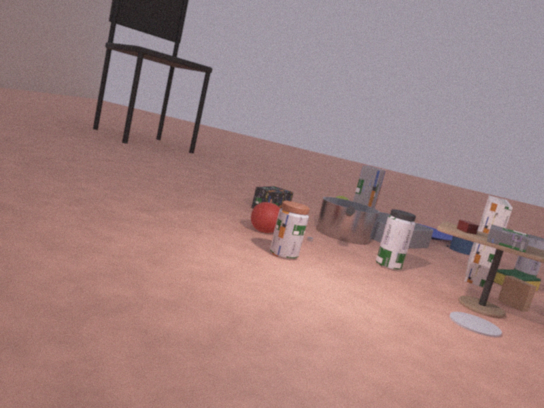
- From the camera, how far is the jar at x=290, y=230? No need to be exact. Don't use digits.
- Forty-one inches
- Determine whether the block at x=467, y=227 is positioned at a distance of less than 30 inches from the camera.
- Nope
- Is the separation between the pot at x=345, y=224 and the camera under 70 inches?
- Yep
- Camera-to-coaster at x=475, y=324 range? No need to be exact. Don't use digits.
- Thirty-six inches
